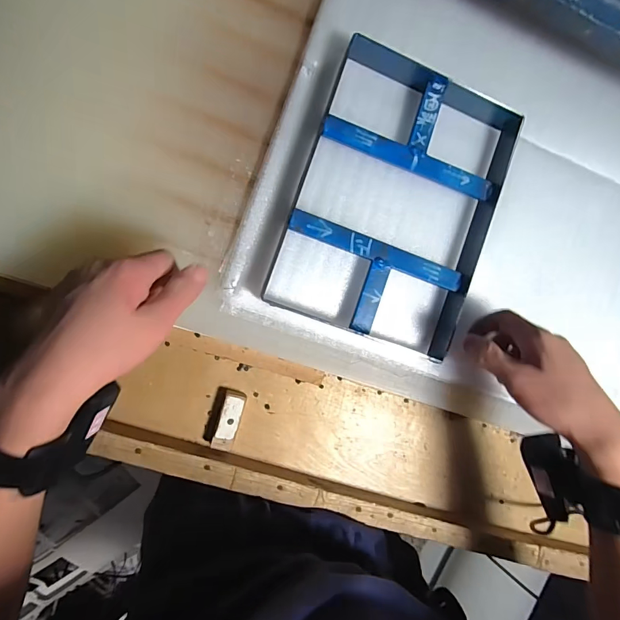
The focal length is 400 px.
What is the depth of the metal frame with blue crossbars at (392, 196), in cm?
39.5
